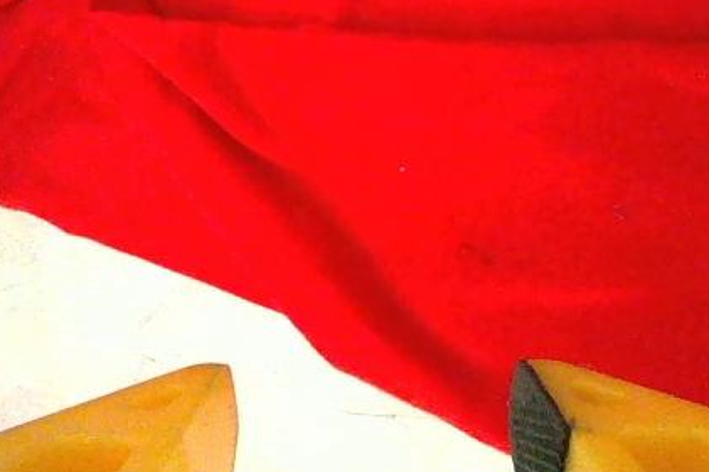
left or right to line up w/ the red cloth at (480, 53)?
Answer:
right
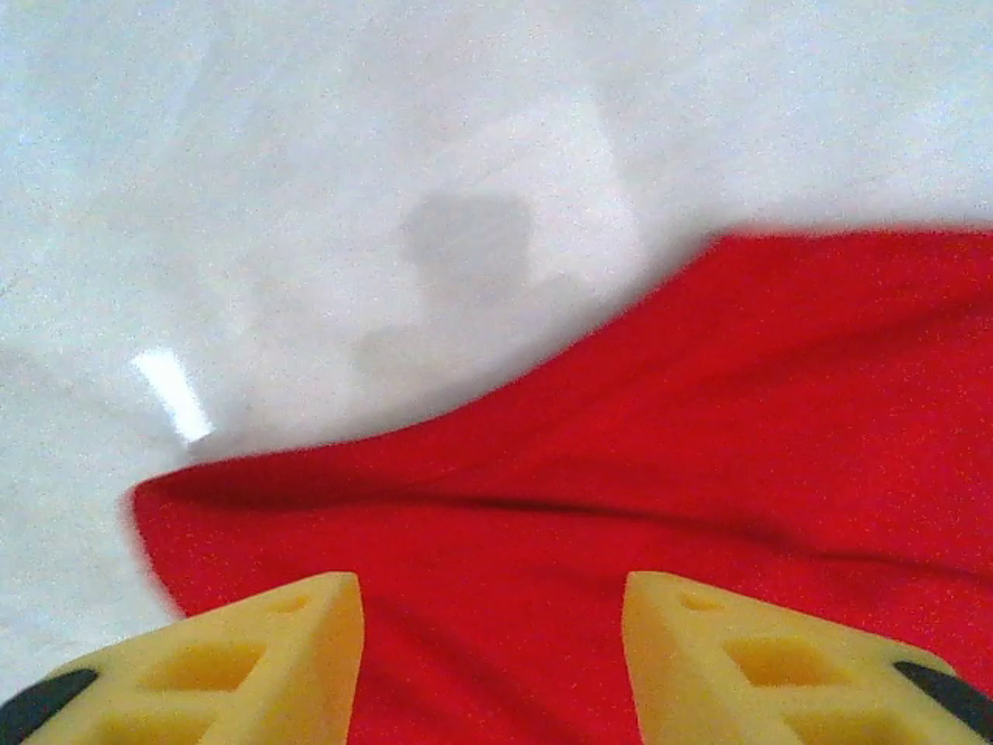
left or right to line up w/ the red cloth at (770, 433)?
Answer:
right
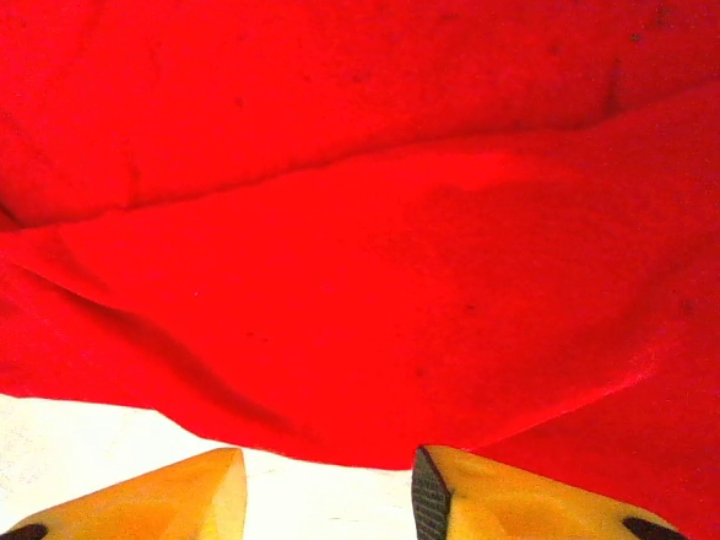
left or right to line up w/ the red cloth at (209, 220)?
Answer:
left
